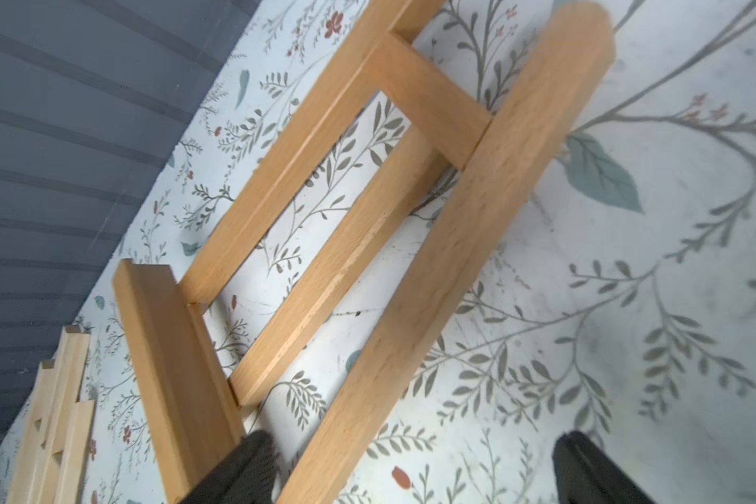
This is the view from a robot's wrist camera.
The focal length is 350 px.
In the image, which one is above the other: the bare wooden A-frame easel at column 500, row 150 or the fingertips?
the bare wooden A-frame easel at column 500, row 150
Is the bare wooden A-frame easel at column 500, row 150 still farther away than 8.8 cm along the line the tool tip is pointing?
no
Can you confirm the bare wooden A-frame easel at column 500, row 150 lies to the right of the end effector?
yes
